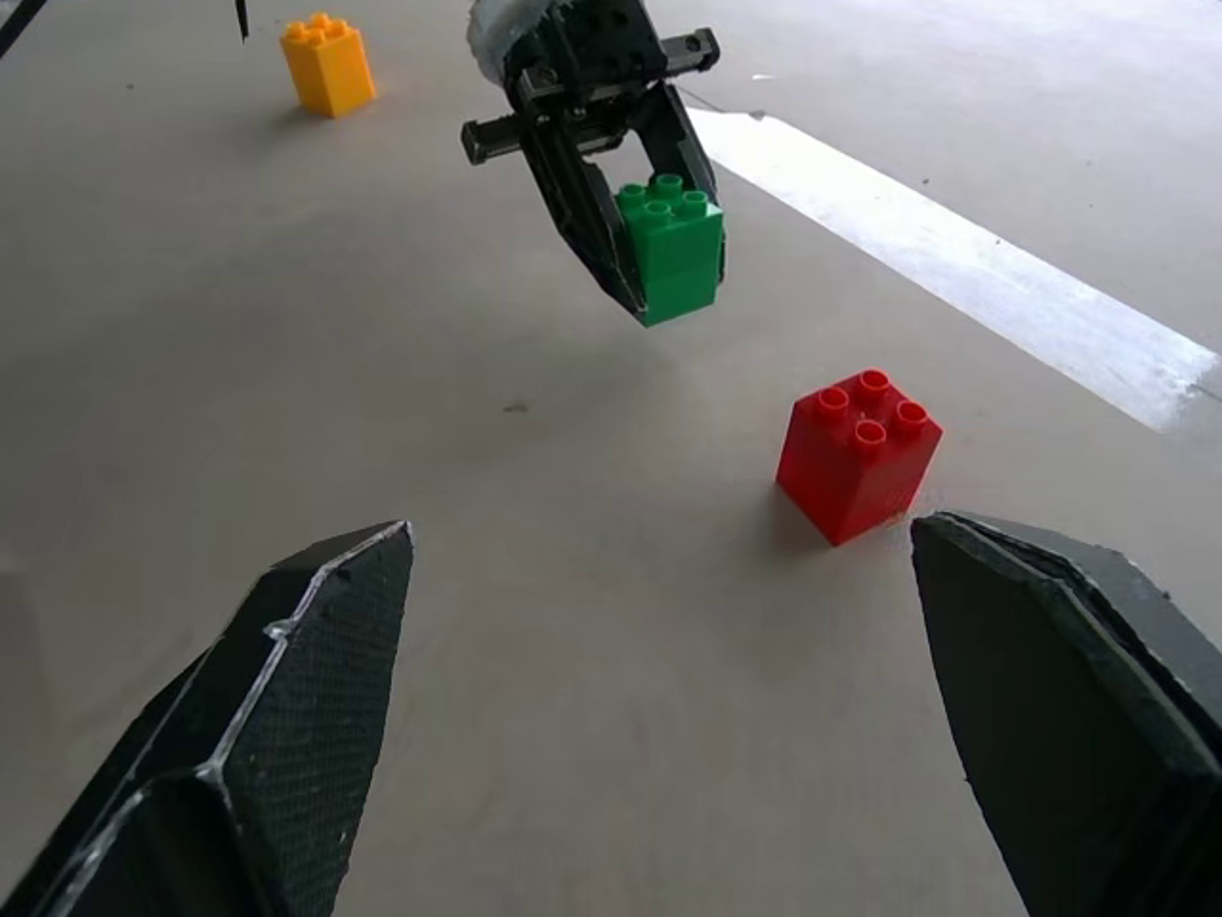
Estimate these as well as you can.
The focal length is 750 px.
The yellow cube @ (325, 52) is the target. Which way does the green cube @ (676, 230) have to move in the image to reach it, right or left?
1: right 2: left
2
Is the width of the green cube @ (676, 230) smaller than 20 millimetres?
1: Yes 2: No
2
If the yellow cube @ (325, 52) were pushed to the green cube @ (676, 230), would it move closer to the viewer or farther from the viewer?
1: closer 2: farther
1
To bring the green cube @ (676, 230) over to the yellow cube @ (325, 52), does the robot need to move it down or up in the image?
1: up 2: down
1
